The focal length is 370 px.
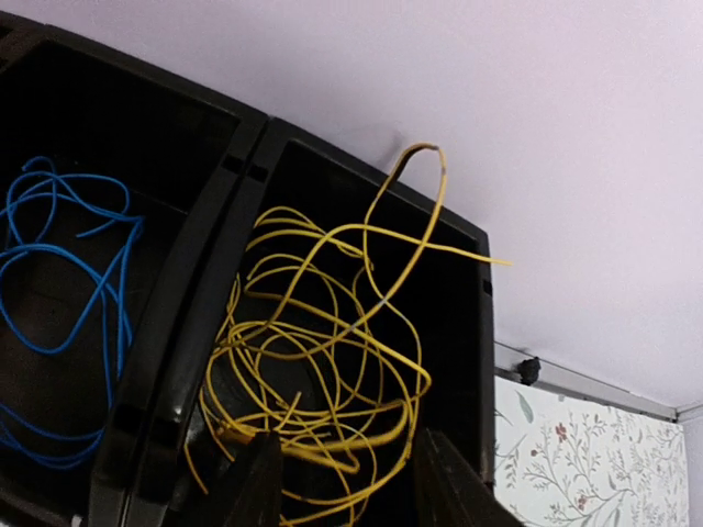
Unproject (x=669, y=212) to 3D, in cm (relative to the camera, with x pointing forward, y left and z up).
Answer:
(15.3, -17.8, 2.5)

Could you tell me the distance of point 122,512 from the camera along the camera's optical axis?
61 mm

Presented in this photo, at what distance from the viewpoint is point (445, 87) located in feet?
0.428

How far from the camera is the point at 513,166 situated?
15.5 cm

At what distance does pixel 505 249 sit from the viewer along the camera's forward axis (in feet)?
0.666

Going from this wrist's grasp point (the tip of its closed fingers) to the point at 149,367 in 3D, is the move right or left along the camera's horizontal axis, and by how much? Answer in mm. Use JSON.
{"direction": "left", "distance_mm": 50}

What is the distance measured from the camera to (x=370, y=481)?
0.161 metres

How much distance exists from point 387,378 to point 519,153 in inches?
5.06

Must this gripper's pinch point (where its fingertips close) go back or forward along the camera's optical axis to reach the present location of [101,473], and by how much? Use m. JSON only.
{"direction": "back", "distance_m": 0.030}

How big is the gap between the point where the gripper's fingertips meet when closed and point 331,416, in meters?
0.081

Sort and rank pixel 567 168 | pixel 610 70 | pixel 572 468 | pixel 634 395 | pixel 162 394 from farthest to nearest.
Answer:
1. pixel 634 395
2. pixel 572 468
3. pixel 567 168
4. pixel 610 70
5. pixel 162 394

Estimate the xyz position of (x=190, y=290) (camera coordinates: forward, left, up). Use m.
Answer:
(0.099, 0.044, -0.009)

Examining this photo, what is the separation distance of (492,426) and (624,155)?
133mm

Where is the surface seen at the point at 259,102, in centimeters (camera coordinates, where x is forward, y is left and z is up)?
(14.7, 3.8, 6.6)

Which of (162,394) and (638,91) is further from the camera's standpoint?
(638,91)

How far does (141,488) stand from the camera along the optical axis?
0.067 metres

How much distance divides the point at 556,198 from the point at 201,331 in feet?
0.548

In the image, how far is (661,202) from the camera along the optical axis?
150 mm

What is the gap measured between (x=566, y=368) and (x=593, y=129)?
0.301 meters

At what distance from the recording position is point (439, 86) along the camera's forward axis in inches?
5.14

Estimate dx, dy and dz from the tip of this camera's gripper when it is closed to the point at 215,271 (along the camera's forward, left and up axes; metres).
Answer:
(0.009, 0.038, 0.048)

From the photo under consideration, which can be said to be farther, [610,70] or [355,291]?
[355,291]

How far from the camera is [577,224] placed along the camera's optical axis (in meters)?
0.176

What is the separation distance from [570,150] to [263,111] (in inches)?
5.36

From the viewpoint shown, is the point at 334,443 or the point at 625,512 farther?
the point at 625,512

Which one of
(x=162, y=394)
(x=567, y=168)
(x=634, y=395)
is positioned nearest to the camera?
(x=162, y=394)

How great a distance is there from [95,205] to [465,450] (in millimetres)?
206
